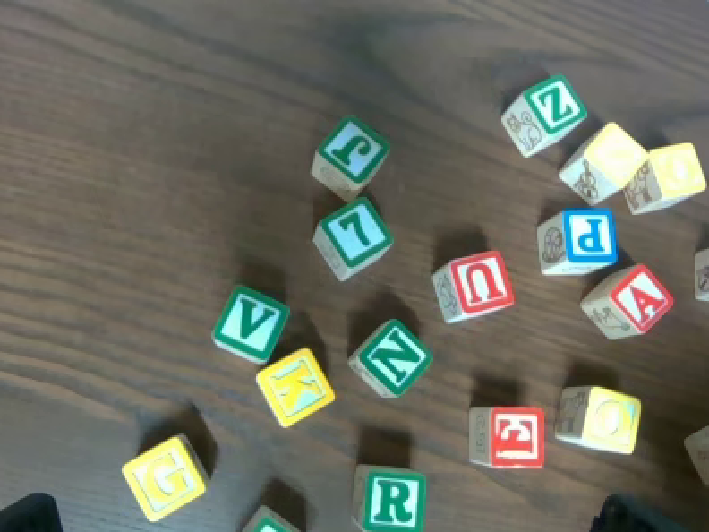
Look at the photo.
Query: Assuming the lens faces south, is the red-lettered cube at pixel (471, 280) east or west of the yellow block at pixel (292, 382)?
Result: West
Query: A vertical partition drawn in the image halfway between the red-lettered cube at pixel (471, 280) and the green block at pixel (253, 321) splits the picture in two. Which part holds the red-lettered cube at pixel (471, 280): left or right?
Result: Right
